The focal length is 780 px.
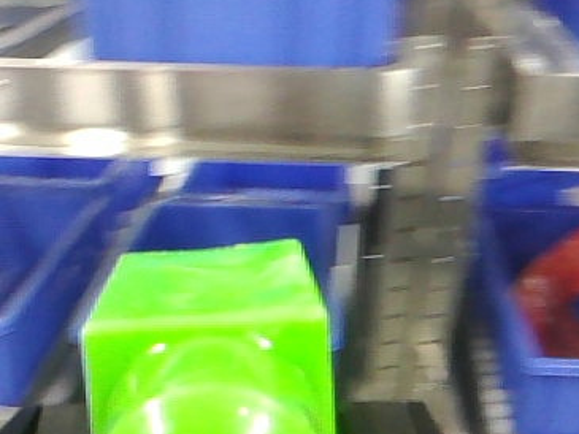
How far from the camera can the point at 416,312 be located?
3.605 feet

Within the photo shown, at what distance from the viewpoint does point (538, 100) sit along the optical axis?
33.50 inches

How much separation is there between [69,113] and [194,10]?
0.182 metres

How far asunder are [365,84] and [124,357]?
0.761 metres

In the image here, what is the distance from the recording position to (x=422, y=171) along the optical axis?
951 mm

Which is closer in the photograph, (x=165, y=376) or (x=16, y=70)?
(x=165, y=376)

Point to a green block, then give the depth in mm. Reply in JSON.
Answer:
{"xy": [205, 347], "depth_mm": 104}

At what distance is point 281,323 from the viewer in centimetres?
10.8

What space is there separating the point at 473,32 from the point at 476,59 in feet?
0.091

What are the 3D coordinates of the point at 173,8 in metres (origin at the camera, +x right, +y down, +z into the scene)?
(-0.125, -0.224, 0.841)

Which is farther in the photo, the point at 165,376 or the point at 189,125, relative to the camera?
the point at 189,125

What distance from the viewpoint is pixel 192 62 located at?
841 millimetres

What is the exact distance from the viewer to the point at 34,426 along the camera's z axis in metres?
0.107

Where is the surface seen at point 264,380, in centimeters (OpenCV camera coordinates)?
(-0.3, 2.1, 10.0)

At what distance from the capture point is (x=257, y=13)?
2.723 feet

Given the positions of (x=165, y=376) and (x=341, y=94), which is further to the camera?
(x=341, y=94)

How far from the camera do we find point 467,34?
0.844 meters

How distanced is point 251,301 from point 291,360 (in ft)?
0.037
